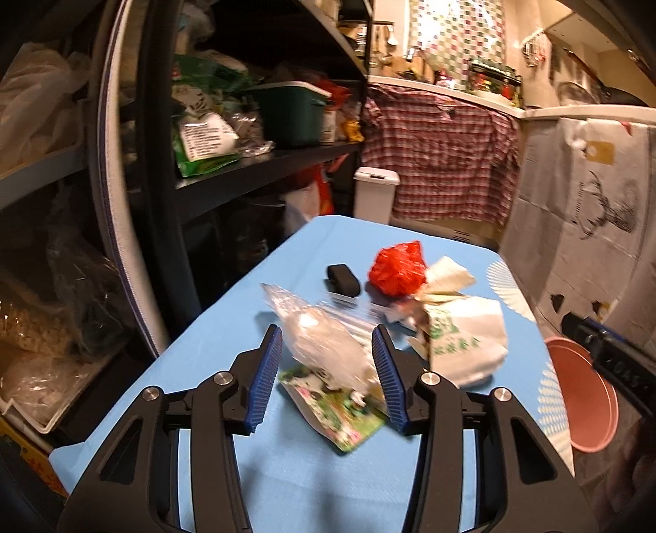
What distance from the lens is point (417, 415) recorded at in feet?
0.203

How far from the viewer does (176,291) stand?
24.8cm

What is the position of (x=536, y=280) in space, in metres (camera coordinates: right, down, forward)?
(0.727, 0.047, 0.663)

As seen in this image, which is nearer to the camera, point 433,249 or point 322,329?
point 322,329

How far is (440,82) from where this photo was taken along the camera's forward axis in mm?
1239

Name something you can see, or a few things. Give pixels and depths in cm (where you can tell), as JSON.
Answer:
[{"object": "cream folded paper", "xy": [447, 273], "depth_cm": 28.3}, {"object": "clear crumpled plastic bag", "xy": [324, 340]}, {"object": "green wrapper", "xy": [340, 414], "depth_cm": 18.2}, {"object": "blue table", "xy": [311, 483], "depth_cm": 13.8}, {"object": "white lidded bin", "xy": [375, 193], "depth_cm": 104.4}, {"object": "red plastic bag", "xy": [396, 268], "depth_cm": 28.0}]

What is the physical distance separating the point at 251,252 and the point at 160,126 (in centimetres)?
40.3

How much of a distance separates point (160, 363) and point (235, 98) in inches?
16.85

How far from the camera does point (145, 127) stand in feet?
0.512

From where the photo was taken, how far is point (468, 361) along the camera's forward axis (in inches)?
8.29

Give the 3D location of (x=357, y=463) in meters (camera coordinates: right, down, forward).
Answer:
(0.023, 0.156, 0.155)

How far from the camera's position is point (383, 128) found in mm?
1080

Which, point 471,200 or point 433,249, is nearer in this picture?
point 433,249

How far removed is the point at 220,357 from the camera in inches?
9.17

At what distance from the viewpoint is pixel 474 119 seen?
916 mm

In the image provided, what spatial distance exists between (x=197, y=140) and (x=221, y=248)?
288mm

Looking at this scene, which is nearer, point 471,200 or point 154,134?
point 154,134

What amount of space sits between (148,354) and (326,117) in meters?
0.750
